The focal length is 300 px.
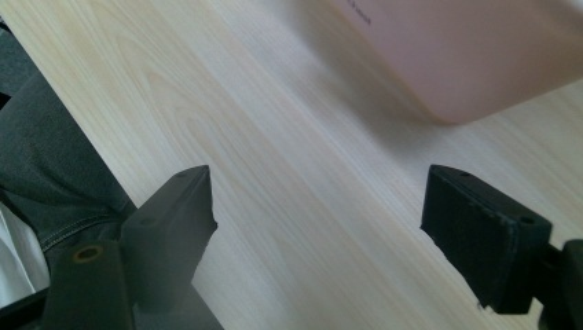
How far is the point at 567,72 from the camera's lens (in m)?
0.097

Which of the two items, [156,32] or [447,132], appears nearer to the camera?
[447,132]

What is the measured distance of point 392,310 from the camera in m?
0.187

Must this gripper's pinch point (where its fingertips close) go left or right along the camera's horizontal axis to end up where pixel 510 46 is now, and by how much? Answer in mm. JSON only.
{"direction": "right", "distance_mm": 68}

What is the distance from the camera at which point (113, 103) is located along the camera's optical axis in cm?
22.9

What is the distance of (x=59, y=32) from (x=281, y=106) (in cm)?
19.7

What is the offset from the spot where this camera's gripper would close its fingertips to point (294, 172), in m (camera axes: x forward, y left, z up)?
(0.089, 0.006, 0.004)

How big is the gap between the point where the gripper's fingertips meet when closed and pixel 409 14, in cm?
9.0

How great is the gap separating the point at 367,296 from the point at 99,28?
0.282m

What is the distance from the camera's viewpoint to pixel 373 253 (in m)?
0.190

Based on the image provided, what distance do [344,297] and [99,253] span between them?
0.164m

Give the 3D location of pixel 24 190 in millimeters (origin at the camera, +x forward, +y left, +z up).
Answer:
(318, 286, -26)

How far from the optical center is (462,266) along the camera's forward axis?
0.272 ft

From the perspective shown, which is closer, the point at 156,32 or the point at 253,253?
the point at 253,253

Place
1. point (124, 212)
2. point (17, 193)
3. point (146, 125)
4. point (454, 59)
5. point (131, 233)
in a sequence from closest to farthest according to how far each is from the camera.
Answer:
point (131, 233) → point (454, 59) → point (146, 125) → point (17, 193) → point (124, 212)

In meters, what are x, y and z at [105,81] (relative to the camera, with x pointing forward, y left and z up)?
(0.231, 0.144, 0.066)

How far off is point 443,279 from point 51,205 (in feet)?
1.261

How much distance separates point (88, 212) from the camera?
34.1cm

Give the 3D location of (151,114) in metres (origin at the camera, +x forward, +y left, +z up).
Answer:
(0.223, 0.104, 0.038)

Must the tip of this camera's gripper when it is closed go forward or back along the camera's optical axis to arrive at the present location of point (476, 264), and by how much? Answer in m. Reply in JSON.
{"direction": "back", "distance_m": 0.035}

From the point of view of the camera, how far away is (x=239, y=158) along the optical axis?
209 millimetres

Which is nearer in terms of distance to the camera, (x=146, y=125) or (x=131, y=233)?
(x=131, y=233)

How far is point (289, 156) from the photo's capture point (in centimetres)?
20.2

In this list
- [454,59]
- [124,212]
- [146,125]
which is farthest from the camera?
[124,212]

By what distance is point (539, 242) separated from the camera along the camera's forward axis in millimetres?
66

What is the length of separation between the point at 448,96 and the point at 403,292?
120 millimetres
